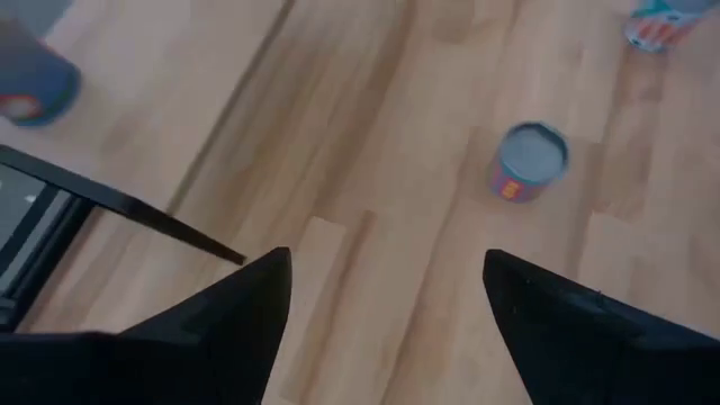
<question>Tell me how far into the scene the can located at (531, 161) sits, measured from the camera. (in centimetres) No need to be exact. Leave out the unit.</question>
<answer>35</answer>
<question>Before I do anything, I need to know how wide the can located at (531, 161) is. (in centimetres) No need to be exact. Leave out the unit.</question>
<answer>6</answer>
